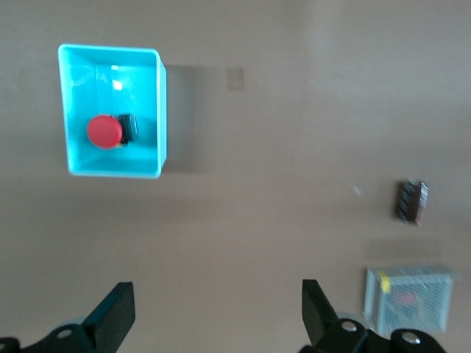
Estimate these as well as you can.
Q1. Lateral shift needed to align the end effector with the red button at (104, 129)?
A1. 5.5 in to the left, approximately.

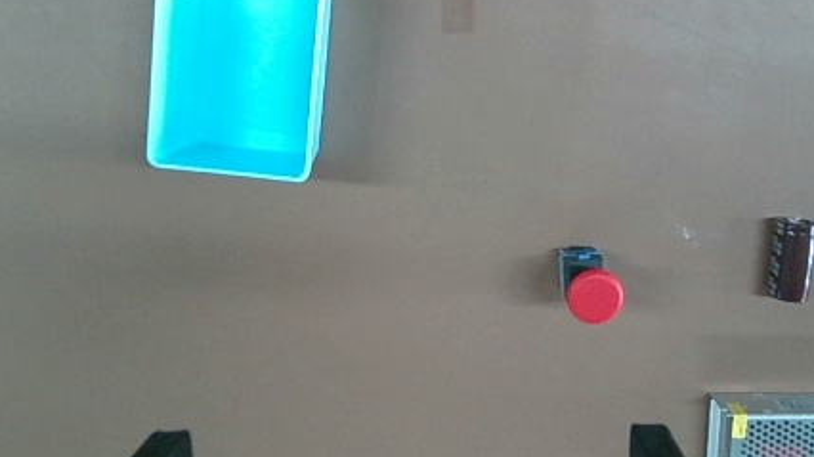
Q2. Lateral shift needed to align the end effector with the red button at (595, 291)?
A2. 3.9 in to the right, approximately.

